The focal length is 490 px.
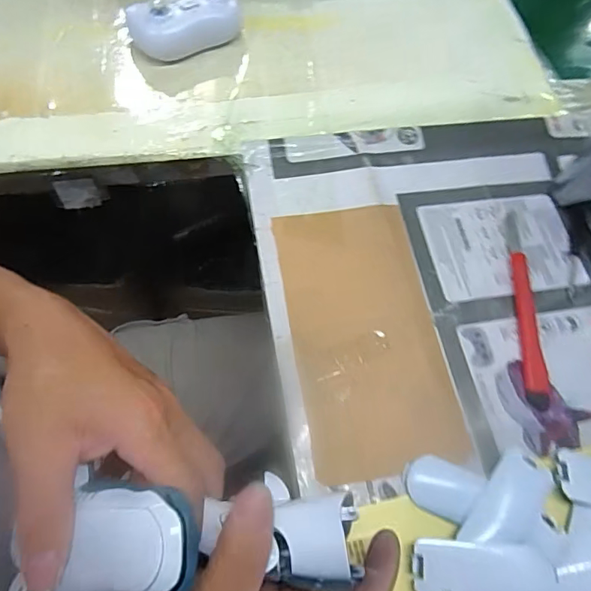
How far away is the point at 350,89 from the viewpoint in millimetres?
465

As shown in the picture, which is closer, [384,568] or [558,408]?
[384,568]

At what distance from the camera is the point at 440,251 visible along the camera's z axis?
0.42m

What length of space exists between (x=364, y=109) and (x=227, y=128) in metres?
0.13

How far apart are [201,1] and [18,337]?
35.9 cm

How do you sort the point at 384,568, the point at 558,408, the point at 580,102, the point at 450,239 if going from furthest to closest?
1. the point at 580,102
2. the point at 450,239
3. the point at 558,408
4. the point at 384,568

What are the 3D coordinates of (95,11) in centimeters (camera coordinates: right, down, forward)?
(-21.4, -30.6, 48.8)

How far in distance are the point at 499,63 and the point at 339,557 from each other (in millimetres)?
479

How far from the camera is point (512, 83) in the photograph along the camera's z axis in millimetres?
486

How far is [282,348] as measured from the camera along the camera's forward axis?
0.37 m

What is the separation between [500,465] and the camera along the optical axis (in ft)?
1.13

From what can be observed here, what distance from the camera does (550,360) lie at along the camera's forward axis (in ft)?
1.29

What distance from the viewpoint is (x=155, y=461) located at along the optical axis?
0.861 ft

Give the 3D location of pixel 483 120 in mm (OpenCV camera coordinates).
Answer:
(181, -173, 469)

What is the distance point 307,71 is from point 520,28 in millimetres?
247

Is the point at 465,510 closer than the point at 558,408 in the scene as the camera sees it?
Yes

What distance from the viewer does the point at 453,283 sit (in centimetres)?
40.7

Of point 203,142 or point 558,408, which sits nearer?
point 558,408

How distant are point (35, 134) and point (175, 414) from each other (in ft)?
0.96

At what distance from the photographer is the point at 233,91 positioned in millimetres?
449

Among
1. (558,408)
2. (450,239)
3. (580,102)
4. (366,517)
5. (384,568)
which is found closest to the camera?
(384,568)

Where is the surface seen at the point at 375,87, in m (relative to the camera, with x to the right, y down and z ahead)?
(0.077, -0.208, 0.468)

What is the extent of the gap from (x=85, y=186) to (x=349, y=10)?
0.34 meters
